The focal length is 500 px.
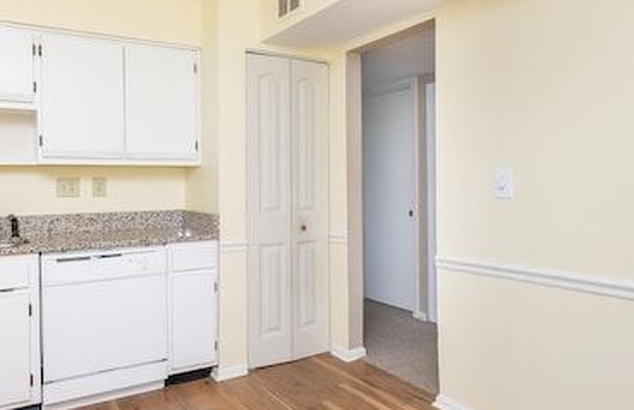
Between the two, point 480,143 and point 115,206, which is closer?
point 480,143

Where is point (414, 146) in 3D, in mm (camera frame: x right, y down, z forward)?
(892, -542, 4551)

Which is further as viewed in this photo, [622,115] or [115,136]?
[115,136]

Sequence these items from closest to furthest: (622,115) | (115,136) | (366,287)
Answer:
1. (622,115)
2. (115,136)
3. (366,287)

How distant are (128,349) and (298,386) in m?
1.01

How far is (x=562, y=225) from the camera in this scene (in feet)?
6.95

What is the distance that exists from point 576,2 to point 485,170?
818mm

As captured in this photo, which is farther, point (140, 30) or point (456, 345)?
point (140, 30)

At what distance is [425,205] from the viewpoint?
14.9 ft

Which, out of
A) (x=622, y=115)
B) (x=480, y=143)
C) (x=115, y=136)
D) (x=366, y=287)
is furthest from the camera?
(x=366, y=287)

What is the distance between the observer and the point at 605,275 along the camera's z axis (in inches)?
77.8

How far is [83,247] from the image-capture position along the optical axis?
2.71m

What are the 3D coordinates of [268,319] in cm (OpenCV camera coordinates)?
(-32, 76, 335)

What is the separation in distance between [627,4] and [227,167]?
2215 millimetres

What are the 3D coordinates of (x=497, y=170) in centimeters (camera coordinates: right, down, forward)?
(86, -17, 238)

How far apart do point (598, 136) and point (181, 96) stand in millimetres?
2440

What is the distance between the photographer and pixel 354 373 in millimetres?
3224

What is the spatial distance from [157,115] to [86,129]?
44cm

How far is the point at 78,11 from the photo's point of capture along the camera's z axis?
294 cm

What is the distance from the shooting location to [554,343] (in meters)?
2.17

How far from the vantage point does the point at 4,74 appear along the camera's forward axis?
8.96 feet

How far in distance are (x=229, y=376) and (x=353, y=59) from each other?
2255 mm

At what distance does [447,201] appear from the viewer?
8.68 ft
